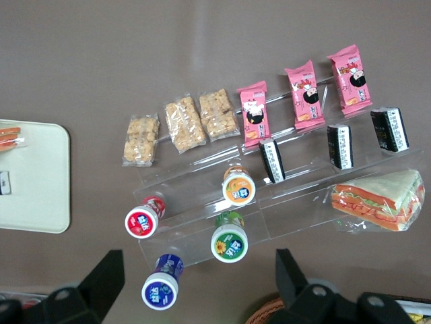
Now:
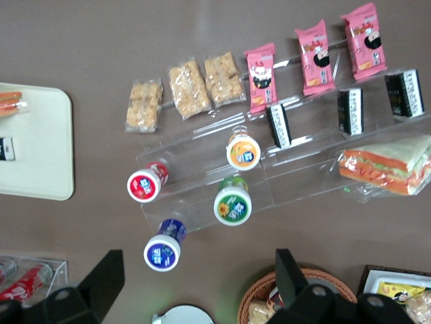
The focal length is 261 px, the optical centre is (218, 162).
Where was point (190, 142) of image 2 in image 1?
[186, 175]
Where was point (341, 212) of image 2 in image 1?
[336, 240]
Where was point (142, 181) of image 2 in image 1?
[140, 218]
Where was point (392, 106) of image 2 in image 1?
[379, 140]
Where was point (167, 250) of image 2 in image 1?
[165, 289]
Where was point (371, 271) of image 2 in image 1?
hidden
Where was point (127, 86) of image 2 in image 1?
[125, 121]
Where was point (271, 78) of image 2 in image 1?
[264, 114]
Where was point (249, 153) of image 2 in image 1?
[244, 189]
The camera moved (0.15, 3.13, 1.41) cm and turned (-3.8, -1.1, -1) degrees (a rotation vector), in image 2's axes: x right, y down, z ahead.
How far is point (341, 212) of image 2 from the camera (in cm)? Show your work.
Same point in image 1: (336, 240)
Lens distortion: small
Without the rotation = (336, 240) rotated by (3.8, 1.1, 1) degrees = (339, 224)
Shift in y = 224 - 212 = 12 px
Pixels from centre = 224 - 162 = 62 px
Depth = (focal length * move down - pixels from centre * move ahead) / shift = (261 * 3.13 - 62 * 1.41) / 12 = (816.93 - 87.42) / 12 = 729.51 / 12 = 60.8 cm
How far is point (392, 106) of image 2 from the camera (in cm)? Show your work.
Same point in image 1: (379, 140)
Lens distortion: small
Without the rotation = (379, 140) rotated by (3.8, 1.1, 1) degrees = (388, 125)
Shift in y = 125 - 106 = 19 px
Pixels from centre = 125 - 162 = -37 px
Depth = (focal length * move down - pixels from centre * move ahead) / shift = (261 * 3.13 - (-37) * 1.41) / 19 = (816.93 - (-52.17)) / 19 = 869.1 / 19 = 45.7 cm
